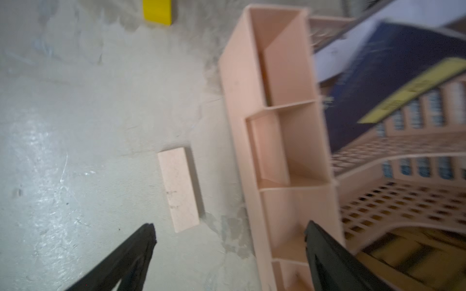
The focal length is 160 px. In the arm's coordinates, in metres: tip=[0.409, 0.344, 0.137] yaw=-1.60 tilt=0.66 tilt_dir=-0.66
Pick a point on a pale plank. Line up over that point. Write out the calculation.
Pale plank: at (179, 192)
Where the gripper would land: (193, 194)
Offset right in the image: about -0.016 m
Offset up in the image: about 0.003 m
Image right, in the arm's axes = (cos(yaw), sin(yaw)) = (cos(-1.60), sin(-1.60)) = (-0.029, -1.000)
Image up, in the arm's axes = (-sin(yaw), cos(yaw)) = (1.000, -0.029)
Move = offset right * image right + offset up * image up = -0.016 * (-0.029, -1.000) + 0.003 * (1.000, -0.029) = (0.003, 0.016) m
Goal = tip + move = (0.409, 0.344) + (0.003, 0.016) = (0.412, 0.360) m
Distance to move = sqrt(0.003^2 + 0.016^2) = 0.016 m
Lined up before the move (within 0.02 m)? 0.016 < 0.02, so yes
